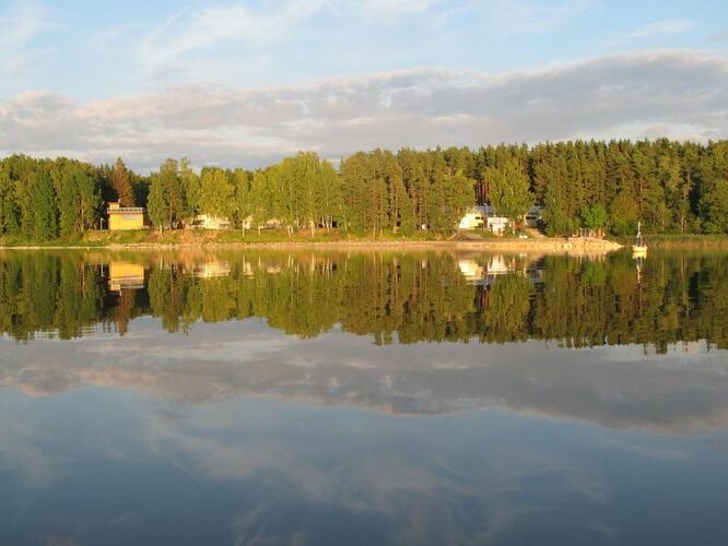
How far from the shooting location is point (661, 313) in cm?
2977

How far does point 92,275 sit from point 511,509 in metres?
52.0

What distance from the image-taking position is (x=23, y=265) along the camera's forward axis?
7081 centimetres

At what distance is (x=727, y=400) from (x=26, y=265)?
229ft

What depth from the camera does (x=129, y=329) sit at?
87.6ft

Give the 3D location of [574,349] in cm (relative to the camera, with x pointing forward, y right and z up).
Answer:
(2162, 656, -240)

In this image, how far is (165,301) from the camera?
119 ft

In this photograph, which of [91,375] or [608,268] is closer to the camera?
[91,375]

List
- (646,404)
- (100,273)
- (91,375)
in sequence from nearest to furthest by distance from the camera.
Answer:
(646,404) < (91,375) < (100,273)

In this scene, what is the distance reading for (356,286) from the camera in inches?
1693

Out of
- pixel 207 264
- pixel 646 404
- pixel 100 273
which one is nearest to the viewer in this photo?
pixel 646 404

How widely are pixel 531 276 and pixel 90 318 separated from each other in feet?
105

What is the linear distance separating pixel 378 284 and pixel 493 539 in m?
35.6

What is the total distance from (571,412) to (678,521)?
17.1ft

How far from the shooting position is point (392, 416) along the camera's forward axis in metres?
14.4

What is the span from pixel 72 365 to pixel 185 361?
3098 millimetres

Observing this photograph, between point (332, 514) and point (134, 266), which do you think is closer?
point (332, 514)

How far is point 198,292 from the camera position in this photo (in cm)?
4116

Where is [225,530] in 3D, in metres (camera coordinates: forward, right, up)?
(9.20, -1.83, -3.42)

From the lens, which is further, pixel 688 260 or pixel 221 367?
pixel 688 260

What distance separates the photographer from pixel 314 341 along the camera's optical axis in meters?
23.5

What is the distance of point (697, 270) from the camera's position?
57.8m

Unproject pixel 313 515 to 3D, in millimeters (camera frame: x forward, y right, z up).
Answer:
(9641, -707, -3381)
